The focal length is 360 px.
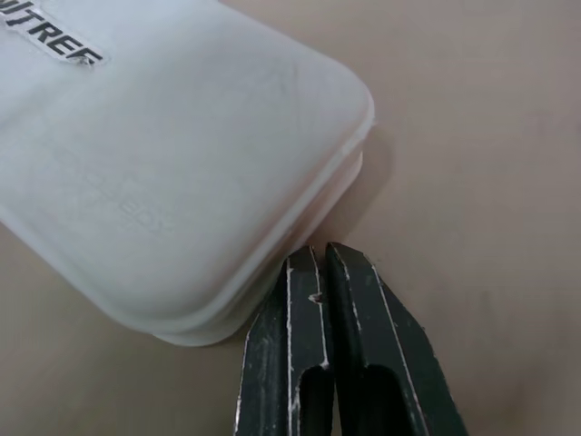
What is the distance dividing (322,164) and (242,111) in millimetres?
25

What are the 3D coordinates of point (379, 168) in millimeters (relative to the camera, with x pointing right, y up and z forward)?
(30, 16, 114)

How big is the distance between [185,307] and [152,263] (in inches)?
0.45

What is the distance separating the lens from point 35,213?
3.19 inches

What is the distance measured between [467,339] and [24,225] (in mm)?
108

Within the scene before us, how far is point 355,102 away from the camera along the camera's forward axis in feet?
0.308

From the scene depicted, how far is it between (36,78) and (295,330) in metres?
0.100

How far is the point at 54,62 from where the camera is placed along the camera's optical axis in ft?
0.337

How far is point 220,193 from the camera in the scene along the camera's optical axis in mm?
82

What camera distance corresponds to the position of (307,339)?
61 millimetres

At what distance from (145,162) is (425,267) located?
0.078m

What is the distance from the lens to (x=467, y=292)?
0.309 feet

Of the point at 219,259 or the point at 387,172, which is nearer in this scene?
the point at 219,259

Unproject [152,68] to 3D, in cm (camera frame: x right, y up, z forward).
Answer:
(-3.8, 4.2, 10.1)

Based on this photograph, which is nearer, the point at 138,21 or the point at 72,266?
the point at 72,266

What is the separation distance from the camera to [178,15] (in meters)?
0.113

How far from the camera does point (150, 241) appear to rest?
0.076 meters

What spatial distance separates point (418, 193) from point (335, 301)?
55mm

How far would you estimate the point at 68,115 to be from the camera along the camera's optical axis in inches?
3.71

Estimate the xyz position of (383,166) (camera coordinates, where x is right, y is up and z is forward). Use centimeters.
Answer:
(3.1, 1.6, 11.5)
